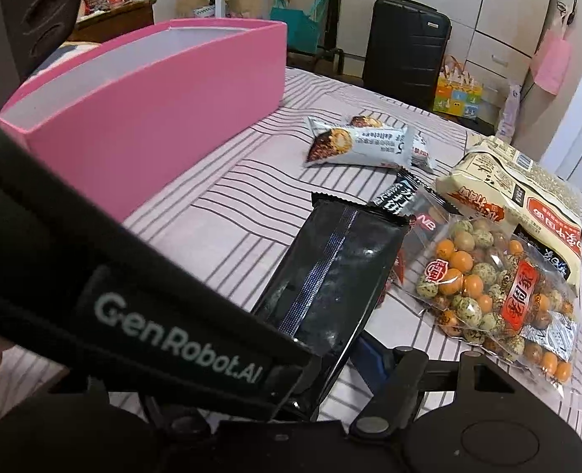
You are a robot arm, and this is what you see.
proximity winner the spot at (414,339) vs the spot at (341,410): The spot at (341,410)
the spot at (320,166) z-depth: 11.1 inches
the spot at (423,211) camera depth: 9.0 inches
